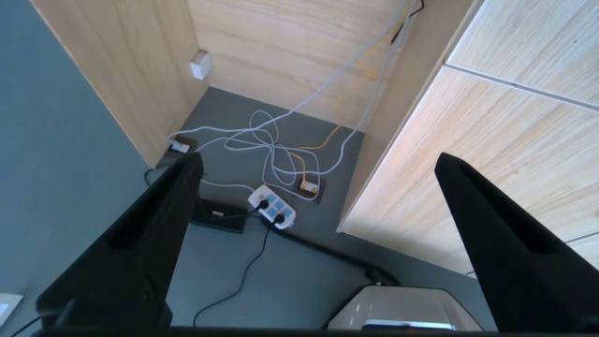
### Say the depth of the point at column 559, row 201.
The point at column 559, row 201 sits 24.0 inches from the camera.

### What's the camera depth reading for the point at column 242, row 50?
The point at column 242, row 50 is at a depth of 44.2 inches.

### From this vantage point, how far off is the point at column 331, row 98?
From the lens, the point at column 331, row 98 is about 46.4 inches away.

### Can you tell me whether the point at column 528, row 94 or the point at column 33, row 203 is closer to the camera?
Between the point at column 528, row 94 and the point at column 33, row 203, the lens is nearest to the point at column 528, row 94.

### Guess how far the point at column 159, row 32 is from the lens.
By my estimate, the point at column 159, row 32 is 37.1 inches from the camera.

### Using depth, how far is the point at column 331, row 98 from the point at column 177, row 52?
Taking depth into account, the point at column 331, row 98 and the point at column 177, row 52 are 22.3 inches apart.

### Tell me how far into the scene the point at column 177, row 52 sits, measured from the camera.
The point at column 177, row 52 is at a depth of 41.5 inches.

